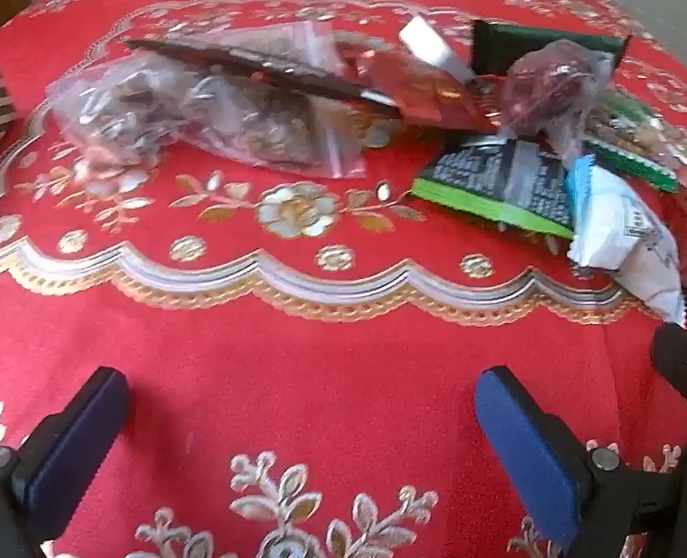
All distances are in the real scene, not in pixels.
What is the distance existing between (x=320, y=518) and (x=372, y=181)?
12.3cm

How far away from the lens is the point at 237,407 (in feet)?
0.36

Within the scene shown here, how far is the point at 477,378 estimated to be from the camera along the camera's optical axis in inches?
4.80

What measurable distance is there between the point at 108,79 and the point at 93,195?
0.05m

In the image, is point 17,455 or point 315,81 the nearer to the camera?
point 17,455

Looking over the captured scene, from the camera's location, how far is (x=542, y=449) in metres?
0.08

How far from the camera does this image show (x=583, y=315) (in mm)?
137

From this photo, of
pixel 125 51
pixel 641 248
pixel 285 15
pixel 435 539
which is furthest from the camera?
pixel 285 15

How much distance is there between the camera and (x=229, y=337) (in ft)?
0.40

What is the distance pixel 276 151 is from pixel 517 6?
33.8 cm

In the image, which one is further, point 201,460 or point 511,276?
point 511,276

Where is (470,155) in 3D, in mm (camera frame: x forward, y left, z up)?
(156, -52, 49)

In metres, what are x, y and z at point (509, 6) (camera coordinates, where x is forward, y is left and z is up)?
(0.311, -0.169, 0.259)

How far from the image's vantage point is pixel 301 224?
0.15 metres

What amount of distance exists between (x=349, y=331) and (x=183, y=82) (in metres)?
0.12

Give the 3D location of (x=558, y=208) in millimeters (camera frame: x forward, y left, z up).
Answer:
(135, -80, 25)

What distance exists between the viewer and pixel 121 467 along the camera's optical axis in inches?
3.81

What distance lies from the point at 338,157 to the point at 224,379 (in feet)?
0.32

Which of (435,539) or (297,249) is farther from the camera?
(297,249)

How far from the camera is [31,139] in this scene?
0.17 meters

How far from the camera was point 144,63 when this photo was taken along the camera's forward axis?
0.14 meters

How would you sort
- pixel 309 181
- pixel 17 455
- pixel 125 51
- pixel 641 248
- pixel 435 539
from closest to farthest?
pixel 17 455, pixel 435 539, pixel 641 248, pixel 309 181, pixel 125 51

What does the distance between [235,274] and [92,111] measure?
0.10 m
